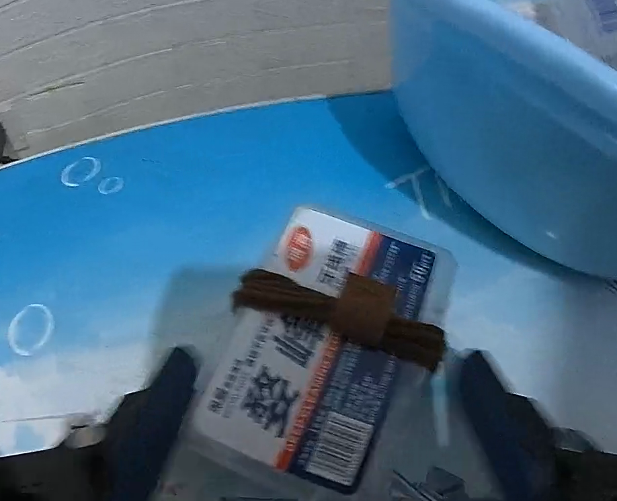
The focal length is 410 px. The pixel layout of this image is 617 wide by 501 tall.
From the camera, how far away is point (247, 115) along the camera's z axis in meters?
0.20

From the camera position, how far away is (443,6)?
81mm

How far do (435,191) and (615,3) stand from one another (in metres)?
0.11

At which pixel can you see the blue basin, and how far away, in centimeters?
[558,171], 10.5 centimeters

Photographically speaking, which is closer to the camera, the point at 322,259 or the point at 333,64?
the point at 322,259

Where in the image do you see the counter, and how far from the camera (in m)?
(68,252), 0.149 m

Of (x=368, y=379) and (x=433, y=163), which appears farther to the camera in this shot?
(x=433, y=163)

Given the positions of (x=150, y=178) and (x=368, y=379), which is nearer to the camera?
(x=368, y=379)

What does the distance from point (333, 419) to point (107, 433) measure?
51 millimetres

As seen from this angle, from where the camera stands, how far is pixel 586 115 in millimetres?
81

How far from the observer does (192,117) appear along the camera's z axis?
0.20 meters

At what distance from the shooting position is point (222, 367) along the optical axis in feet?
0.32

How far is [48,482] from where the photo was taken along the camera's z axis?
57 mm

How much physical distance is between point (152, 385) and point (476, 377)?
0.247 ft

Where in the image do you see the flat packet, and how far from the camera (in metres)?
[323, 346], 0.100 metres

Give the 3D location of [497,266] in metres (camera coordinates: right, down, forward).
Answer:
(0.075, 0.007, 0.152)

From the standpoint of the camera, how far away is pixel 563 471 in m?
0.06

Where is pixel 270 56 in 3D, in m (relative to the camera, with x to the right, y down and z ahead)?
(-0.065, -0.320, 0.626)

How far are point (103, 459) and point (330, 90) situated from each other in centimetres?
74.5

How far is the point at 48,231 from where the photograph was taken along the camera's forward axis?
0.15 m
